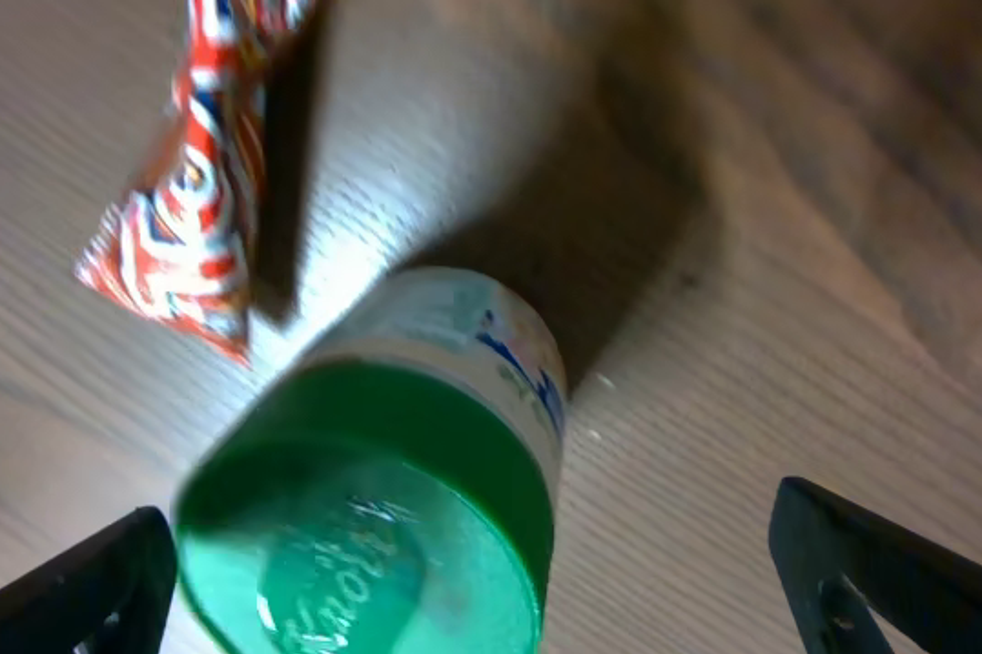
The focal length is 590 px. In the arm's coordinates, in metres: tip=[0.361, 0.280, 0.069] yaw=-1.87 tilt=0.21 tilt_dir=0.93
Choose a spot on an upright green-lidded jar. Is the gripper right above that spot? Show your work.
Upright green-lidded jar: pixel (367, 489)
Spot straight below the gripper: (454, 542)
Gap right in the image ≈ -0.011 m
Gap up in the image ≈ 0.014 m
Image right, in the arm's axes = (cos(yaw), sin(yaw)) = (cos(-1.87), sin(-1.87)) = (-0.295, -0.956)
Image up, in the arm's axes = (-sin(yaw), cos(yaw)) = (0.956, -0.295)
Move = gap right × image right + gap up × image up = -0.011 × (-0.295, -0.956) + 0.014 × (0.956, -0.295) = (0.017, 0.006) m
Goal = tip + move = (0.361, 0.280) + (0.017, 0.006) = (0.378, 0.286) m
Distance to move = √(0.017² + 0.006²) = 0.018 m
Lined up (within 0.02 m)? 0.018 < 0.02, so yes
